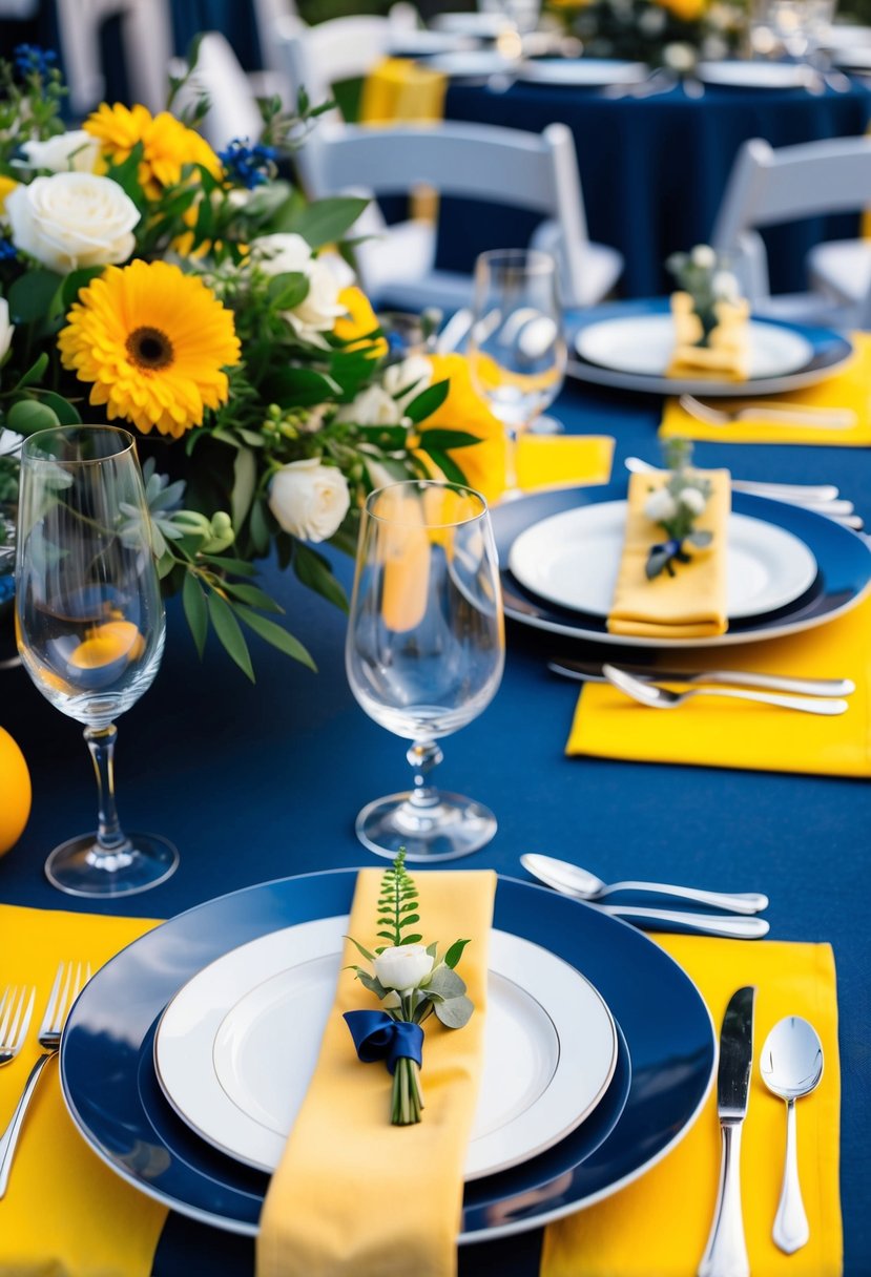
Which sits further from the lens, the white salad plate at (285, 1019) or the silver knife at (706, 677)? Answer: The farther one is the silver knife.
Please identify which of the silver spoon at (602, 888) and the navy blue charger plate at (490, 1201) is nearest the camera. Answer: The navy blue charger plate is the nearer one.
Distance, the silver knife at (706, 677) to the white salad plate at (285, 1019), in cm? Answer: Around 45.5 cm, point to point.
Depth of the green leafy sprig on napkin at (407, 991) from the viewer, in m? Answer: It's roughly 1.009 m from the lens.
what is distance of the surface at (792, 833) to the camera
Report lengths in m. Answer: The depth is 1.224 m.
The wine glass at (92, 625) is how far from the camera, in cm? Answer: Somewhere near 111.1 cm.
